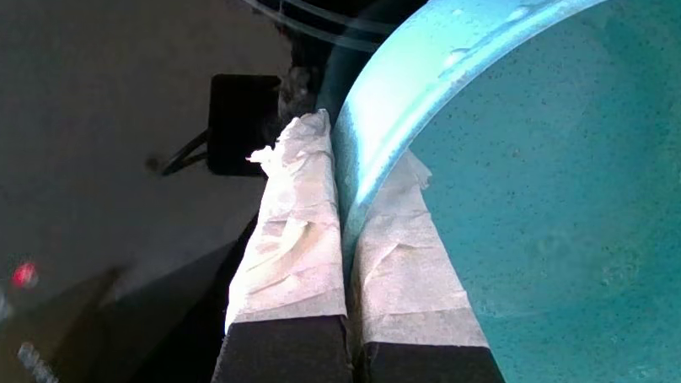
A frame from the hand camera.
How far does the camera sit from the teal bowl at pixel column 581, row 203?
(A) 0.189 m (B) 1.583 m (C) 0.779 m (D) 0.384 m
A
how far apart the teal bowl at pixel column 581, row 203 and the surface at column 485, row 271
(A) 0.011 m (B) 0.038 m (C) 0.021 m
B
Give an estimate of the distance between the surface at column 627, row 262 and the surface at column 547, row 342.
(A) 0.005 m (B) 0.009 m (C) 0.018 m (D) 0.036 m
D
